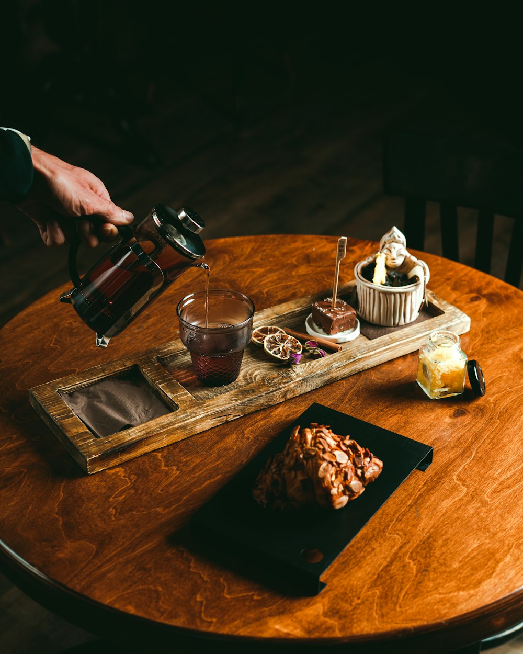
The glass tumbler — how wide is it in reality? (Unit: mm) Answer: Side to side, the width of the glass tumbler is about 73 millimetres.
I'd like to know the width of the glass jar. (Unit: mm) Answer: The width of the glass jar is 49 millimetres.
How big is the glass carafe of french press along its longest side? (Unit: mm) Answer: The length of the glass carafe of french press is about 157 millimetres.
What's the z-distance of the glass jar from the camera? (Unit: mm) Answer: In this image, the depth of the glass jar is roughly 1064 millimetres.
